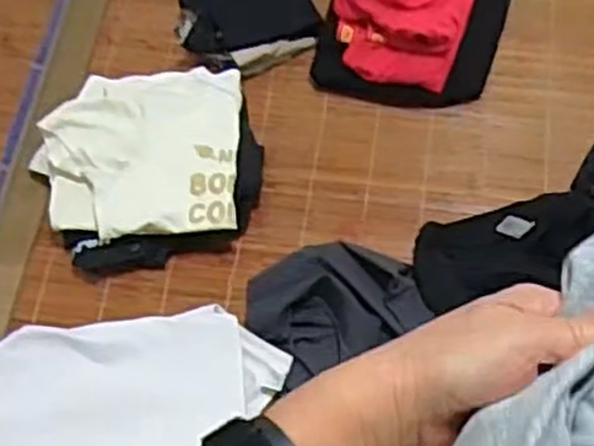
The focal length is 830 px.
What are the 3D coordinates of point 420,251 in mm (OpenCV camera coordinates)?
(142, 32, 955)

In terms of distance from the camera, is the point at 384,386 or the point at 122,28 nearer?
the point at 384,386

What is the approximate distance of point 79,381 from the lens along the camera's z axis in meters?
0.886

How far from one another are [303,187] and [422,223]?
5.94 inches

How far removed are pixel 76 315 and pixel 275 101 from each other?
0.356m

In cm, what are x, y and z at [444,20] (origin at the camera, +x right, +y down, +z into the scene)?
(18.0, -24.4, 102.1)

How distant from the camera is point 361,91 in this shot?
1.076 meters

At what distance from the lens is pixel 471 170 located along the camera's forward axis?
39.65 inches

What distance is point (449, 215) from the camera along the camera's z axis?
3.167ft

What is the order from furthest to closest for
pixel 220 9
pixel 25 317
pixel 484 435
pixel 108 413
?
pixel 220 9, pixel 25 317, pixel 108 413, pixel 484 435

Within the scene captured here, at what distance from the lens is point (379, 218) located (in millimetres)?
1000

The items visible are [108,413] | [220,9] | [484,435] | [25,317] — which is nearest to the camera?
[484,435]

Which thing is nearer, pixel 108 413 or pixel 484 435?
pixel 484 435

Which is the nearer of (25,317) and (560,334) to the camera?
(560,334)

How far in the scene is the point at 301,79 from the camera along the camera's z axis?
3.589 feet

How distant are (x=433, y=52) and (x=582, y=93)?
0.668ft

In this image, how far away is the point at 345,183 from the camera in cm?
102.7

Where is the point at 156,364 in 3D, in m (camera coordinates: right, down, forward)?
(-0.143, 0.147, 0.883)

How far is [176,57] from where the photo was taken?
1130mm

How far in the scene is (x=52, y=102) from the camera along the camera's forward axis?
3.616ft

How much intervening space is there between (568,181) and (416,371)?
72.3 cm

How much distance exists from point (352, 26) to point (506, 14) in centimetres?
23.0

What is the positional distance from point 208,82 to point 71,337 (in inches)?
13.85
